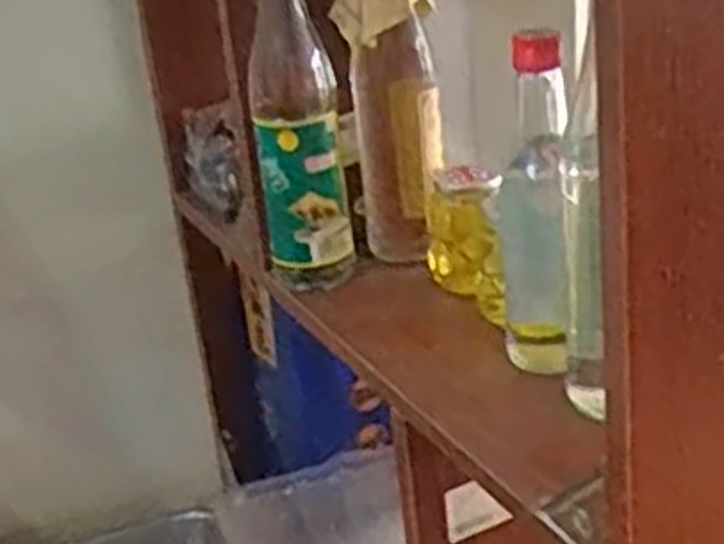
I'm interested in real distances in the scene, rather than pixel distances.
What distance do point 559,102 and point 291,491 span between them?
1.703ft

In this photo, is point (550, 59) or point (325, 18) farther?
point (325, 18)

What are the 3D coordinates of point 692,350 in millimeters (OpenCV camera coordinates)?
(147, 35, 523)

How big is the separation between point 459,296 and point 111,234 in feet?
1.375

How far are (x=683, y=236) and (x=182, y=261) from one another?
0.740 metres

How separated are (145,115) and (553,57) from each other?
44.6cm

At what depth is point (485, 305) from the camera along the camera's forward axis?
0.821 metres

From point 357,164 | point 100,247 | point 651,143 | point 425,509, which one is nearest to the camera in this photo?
point 651,143

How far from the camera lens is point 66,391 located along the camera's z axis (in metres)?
1.252

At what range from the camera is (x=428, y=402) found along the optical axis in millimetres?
764

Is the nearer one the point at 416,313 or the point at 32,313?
the point at 416,313

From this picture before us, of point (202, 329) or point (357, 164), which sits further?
point (202, 329)

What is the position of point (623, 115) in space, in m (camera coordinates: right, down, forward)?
(0.101, -0.061, 0.456)

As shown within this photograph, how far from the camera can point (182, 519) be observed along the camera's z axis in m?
1.092

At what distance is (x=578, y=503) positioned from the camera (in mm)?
571

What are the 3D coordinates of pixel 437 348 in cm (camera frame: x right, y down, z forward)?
(5.3, 5.3, 82.1)

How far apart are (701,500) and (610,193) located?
0.566ft

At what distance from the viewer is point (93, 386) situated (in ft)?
4.097

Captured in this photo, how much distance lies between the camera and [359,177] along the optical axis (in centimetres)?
94.0

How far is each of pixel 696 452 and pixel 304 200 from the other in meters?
0.381

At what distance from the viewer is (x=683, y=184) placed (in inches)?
19.00

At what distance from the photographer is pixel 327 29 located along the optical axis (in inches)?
33.74

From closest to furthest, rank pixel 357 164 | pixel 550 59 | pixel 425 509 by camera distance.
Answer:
1. pixel 550 59
2. pixel 425 509
3. pixel 357 164
